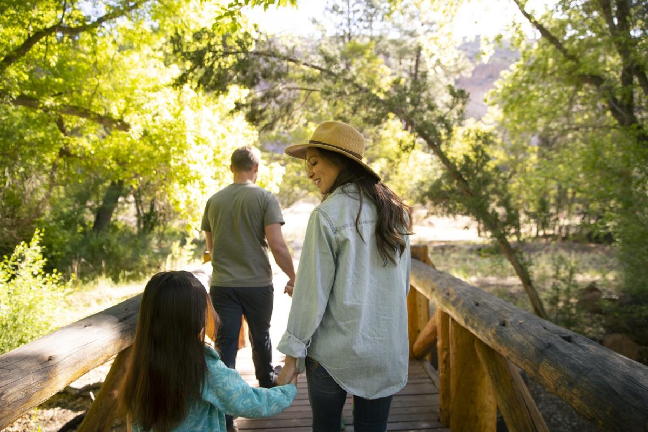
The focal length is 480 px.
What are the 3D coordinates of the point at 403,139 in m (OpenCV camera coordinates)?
(1.47, -1.43, 9.02)

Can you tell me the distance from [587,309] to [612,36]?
568 centimetres

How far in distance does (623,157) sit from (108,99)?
374 inches

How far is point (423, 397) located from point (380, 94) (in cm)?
576

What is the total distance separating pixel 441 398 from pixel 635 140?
6548mm

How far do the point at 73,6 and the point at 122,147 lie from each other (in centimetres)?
270

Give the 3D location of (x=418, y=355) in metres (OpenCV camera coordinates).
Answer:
(0.89, 1.31, 4.56)

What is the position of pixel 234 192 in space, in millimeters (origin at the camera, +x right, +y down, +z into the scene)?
(-591, -155, 3203)

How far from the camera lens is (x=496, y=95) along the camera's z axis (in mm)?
11391

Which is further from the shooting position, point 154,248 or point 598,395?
point 154,248

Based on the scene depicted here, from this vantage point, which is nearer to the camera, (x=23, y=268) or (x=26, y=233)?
(x=23, y=268)

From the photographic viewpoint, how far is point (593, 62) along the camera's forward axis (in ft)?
26.2

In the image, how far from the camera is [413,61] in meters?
23.4

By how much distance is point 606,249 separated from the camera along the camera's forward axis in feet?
58.7

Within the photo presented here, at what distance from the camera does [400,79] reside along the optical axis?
8289 mm

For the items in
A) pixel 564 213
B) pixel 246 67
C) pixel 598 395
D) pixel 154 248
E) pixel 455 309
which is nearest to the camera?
pixel 598 395

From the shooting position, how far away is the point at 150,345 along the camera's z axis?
166 cm

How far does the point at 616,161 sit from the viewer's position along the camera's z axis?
28.0ft

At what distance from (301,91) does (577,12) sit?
524 cm

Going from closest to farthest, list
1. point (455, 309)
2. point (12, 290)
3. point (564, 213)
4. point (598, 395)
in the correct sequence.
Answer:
point (598, 395)
point (455, 309)
point (12, 290)
point (564, 213)

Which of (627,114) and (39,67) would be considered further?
(39,67)

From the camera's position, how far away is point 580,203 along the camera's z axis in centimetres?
1888

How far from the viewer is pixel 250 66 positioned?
7.62 meters
